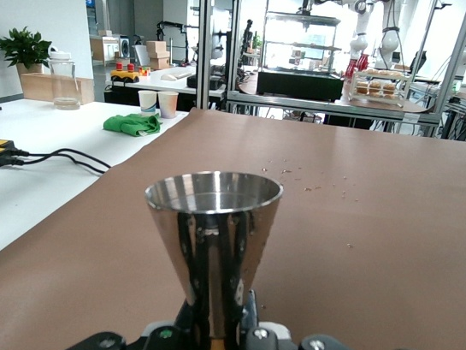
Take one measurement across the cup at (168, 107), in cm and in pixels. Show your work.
Actual span ≈ 9.0 cm
Opposite edges: (168, 91), (168, 117)
Span in pixels = 117 - 91 = 26 px
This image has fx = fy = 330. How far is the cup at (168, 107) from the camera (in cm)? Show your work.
Depth = focal length · actual span / span in pixels = 330 · 9.0 / 26 = 114.2 cm
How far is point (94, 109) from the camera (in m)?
1.239
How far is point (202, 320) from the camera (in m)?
0.122
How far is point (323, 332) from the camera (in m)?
0.355
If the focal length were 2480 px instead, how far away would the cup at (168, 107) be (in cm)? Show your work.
Depth = focal length · actual span / span in pixels = 2480 · 9.0 / 26 = 858.5 cm
